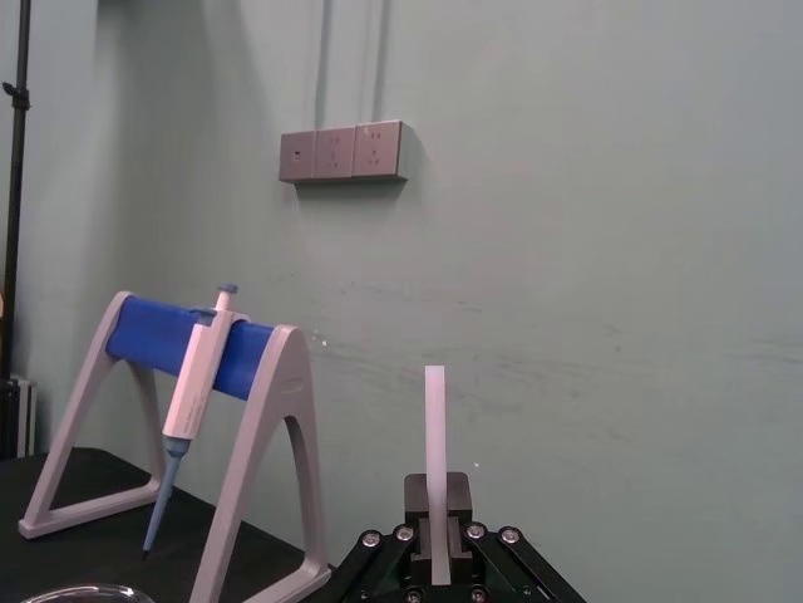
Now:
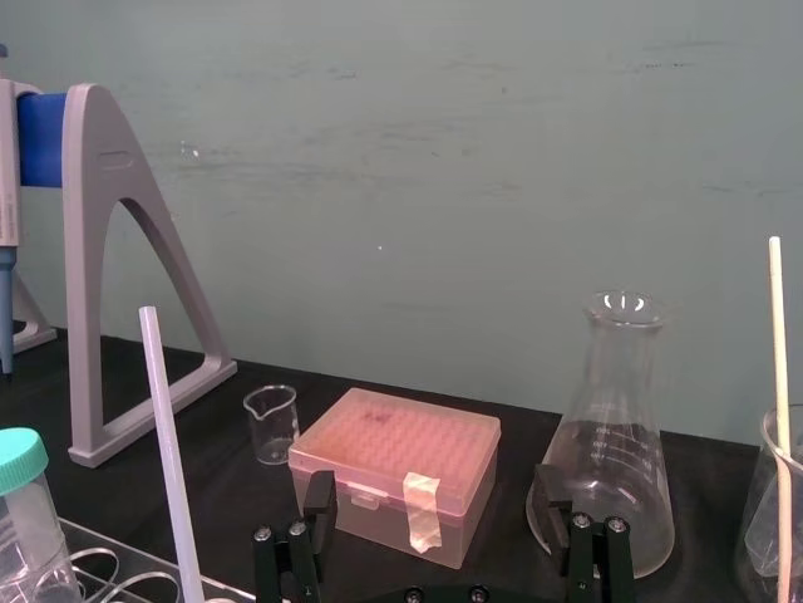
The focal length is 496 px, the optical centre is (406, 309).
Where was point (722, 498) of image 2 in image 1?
out of view
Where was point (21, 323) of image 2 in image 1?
[147, 476]
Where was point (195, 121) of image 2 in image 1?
[331, 317]
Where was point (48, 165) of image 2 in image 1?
[237, 376]
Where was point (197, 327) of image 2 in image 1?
[307, 529]
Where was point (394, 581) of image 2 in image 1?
out of view
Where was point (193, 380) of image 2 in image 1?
[292, 584]
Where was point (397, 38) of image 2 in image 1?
[522, 289]
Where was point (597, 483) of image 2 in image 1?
out of view
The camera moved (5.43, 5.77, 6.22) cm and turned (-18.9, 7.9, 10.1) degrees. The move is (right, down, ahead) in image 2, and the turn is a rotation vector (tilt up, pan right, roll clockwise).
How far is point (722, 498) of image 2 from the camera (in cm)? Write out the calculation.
In image 1: out of view, so can't triangulate
Depth by eye ~ 32.8 cm
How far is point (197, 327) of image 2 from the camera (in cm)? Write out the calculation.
In image 1: (307, 529)
Lens distortion: small
With the camera's turn undone = (307, 529) rotated by (18.9, -7.9, -10.1) degrees = (270, 375)
Shift in x = 270 - 197 = 73 px
Pixels from centre = 270 - 406 = -136 px
Depth = (focal length * move right - pixels from centre * move ahead) / shift = (496 * 5.43 - (-136) * 6.22) / 73 = (2693.28 - (-845.92)) / 73 = 3539.2 / 73 = 48.5 cm
